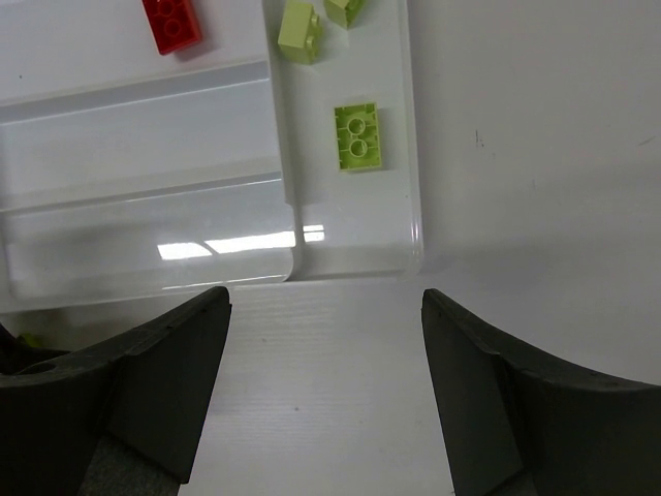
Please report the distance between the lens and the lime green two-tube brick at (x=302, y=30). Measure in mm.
284 millimetres

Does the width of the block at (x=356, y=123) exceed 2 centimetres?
yes

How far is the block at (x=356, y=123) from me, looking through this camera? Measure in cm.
29.6 centimetres

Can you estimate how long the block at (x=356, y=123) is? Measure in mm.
47 millimetres

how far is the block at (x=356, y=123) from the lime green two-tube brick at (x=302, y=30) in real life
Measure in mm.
75 millimetres

